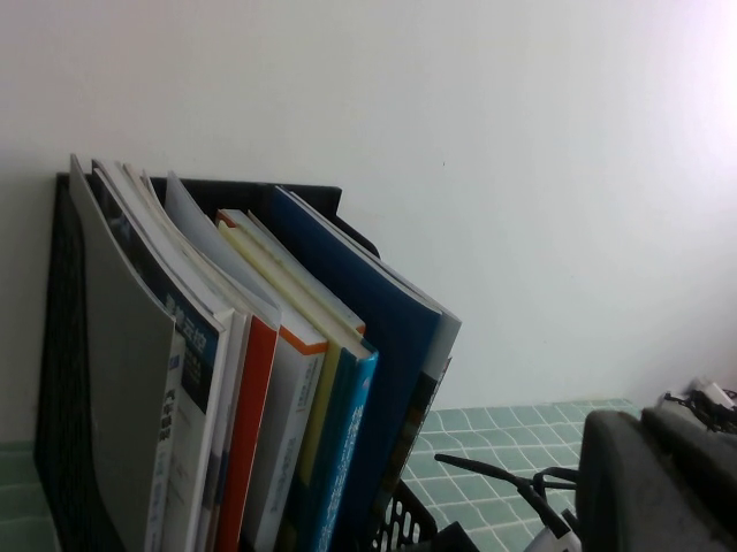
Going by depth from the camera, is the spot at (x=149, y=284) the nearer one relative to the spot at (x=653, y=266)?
Yes.
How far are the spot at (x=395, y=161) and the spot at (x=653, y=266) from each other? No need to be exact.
About 20 in.
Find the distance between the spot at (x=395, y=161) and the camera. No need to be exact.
About 27 in.
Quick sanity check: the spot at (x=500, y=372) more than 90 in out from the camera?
No.
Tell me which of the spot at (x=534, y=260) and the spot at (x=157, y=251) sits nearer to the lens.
The spot at (x=157, y=251).
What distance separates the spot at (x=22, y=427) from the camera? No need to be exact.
About 25 in.
